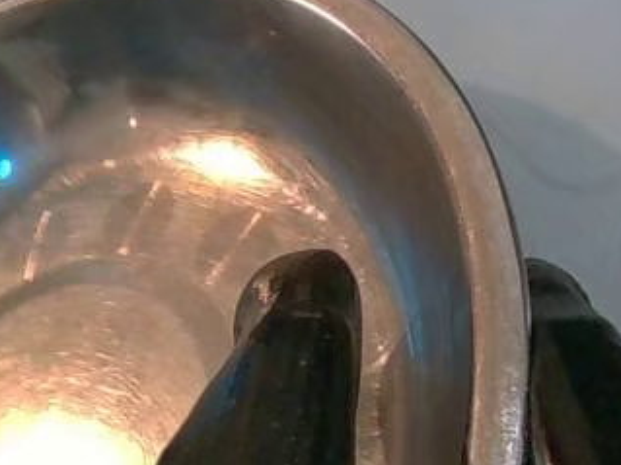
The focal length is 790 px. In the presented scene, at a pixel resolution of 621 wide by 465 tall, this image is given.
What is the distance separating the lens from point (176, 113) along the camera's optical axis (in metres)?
0.16

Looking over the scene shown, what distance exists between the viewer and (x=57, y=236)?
0.17 meters

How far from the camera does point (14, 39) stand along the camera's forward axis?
0.524 feet

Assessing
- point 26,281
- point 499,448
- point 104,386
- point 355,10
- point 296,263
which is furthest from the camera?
point 26,281

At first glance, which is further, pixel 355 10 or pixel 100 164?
pixel 100 164

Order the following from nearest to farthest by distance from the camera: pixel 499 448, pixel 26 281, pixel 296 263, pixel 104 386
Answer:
pixel 499 448 → pixel 296 263 → pixel 104 386 → pixel 26 281

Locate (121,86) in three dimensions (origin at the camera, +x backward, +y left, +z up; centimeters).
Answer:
(-16.1, 3.8, 2.9)

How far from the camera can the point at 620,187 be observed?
10.7 cm

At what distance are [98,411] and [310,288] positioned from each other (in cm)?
6.6

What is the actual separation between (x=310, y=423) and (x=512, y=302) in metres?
0.02

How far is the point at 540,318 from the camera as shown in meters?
0.08

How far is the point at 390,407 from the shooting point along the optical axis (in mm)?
110

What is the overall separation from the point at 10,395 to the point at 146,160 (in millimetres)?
52

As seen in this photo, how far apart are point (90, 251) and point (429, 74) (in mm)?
86

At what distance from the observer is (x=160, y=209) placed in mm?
156

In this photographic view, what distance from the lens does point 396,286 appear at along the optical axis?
0.390ft

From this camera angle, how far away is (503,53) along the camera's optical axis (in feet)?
0.42

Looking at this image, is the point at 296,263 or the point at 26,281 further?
the point at 26,281

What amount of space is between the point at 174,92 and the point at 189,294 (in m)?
0.04

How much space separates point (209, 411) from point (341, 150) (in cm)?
6.7

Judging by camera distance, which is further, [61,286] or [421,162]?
[61,286]

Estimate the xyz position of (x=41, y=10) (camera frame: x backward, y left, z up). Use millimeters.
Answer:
(-155, 52, 43)

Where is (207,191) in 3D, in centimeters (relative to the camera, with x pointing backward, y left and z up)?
(-15.2, 2.0, 0.8)
